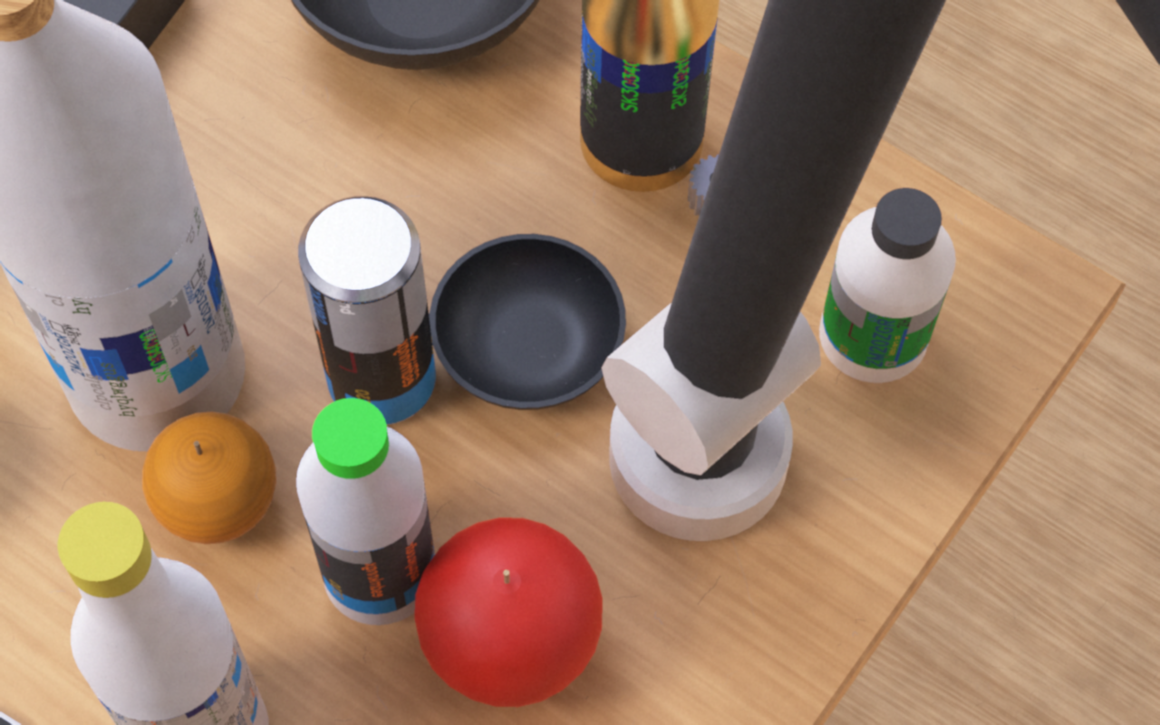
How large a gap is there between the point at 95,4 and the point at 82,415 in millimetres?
225

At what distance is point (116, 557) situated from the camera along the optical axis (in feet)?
2.37

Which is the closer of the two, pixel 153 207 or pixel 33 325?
pixel 153 207

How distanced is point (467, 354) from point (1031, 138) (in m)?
1.11

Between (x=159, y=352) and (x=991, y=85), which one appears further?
(x=991, y=85)

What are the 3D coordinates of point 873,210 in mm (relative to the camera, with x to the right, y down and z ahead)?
(136, -70, 955)

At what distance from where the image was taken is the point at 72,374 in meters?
0.93

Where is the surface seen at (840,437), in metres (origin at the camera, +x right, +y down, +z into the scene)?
(0.126, 0.036, 1.000)

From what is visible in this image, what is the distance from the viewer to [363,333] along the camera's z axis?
909mm

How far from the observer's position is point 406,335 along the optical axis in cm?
92.7

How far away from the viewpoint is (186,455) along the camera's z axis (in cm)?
93.1

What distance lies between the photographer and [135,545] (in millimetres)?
724

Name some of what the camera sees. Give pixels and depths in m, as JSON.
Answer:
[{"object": "bottle", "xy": [887, 287], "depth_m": 0.938}]

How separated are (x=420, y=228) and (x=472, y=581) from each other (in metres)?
0.23

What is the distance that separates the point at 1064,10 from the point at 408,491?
1.38 m

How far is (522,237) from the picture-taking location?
1.02 m

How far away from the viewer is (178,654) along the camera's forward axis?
78.5 centimetres

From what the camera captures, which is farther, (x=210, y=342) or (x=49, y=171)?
(x=210, y=342)
